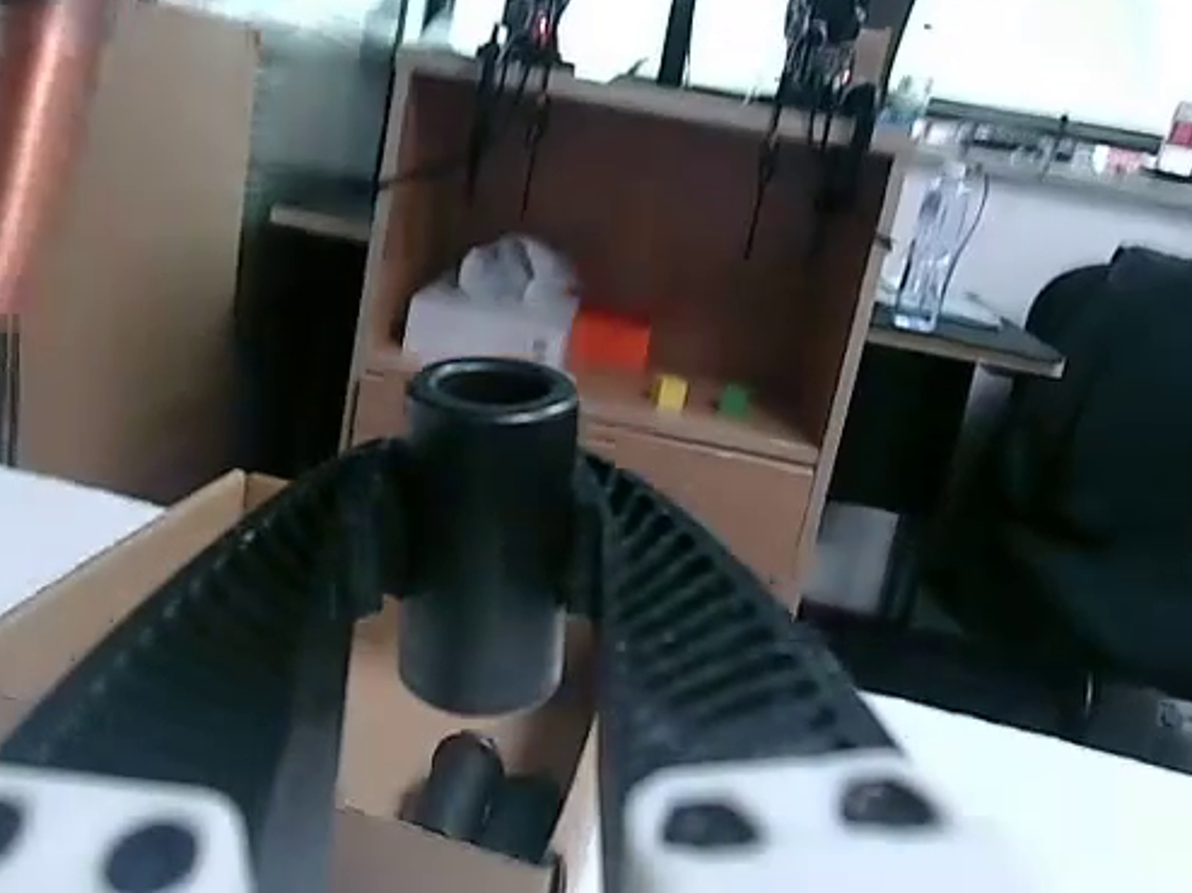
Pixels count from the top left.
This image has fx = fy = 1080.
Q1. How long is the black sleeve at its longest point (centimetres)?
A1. close to 4.4 cm

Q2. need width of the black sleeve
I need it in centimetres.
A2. About 1.8 cm across.

